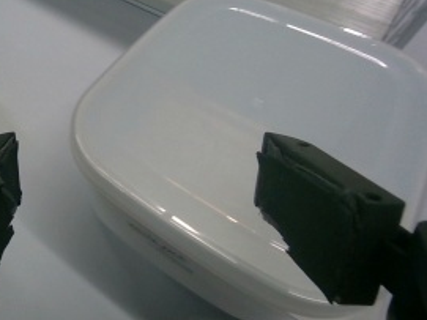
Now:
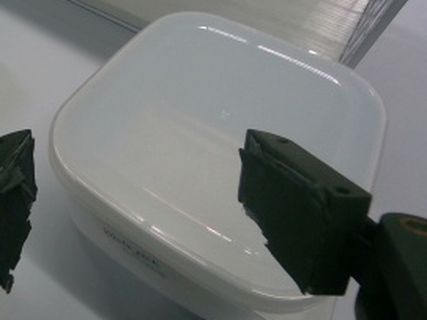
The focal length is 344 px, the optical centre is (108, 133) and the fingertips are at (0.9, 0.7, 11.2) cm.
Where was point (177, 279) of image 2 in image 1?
[203, 275]
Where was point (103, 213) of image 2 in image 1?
[123, 204]
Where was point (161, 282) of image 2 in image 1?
[189, 279]
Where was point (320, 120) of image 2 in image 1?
[363, 106]
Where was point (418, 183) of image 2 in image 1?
out of view
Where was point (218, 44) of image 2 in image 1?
[248, 27]
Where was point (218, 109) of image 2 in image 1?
[248, 97]
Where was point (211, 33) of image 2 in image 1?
[242, 15]
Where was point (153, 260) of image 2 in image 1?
[180, 256]
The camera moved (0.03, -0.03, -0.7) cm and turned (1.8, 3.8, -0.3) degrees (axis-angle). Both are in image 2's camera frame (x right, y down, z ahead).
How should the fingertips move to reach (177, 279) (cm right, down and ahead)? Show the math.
Match in image 1: (203, 275)
Lens distortion: small
With the camera's turn undone = (203, 275) rotated by (-1.8, -3.8, 0.3) degrees = (179, 286)
Parallax in y = 286 - 279 = 7 px, too small to triangulate
Depth: about 14.4 cm
Right of the camera = (x - centre x) * depth / focal length = (177 - 108) * 14.4 / 344 = 2.9 cm
Down from the camera = (y - centre y) * depth / focal length = (279 - 133) * 14.4 / 344 = 6.1 cm
Offset = (right, down, depth) - fingertips = (2.9, 6.1, 14.4) - (0.9, 0.7, 11.2) = (2.0, 5.4, 3.2) cm
Between the fingers? no
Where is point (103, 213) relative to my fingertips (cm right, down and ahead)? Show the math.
Match in image 1: (123, 204)
Lens distortion: small
With the camera's turn undone = (123, 204) rotated by (-1.8, -3.8, 0.3) degrees = (100, 215)
Parallax in x = 100 - 103 = -3 px, too small to triangulate
Depth: about 12.6 cm
Right of the camera = (x - centre x) * depth / focal length = (103 - 108) * 12.6 / 344 = -0.2 cm
Down from the camera = (y - centre y) * depth / focal length = (213 - 133) * 12.6 / 344 = 2.9 cm
Offset = (right, down, depth) - fingertips = (-0.2, 2.9, 12.6) - (0.9, 0.7, 11.2) = (-1.1, 2.2, 1.4) cm
Between the fingers? no
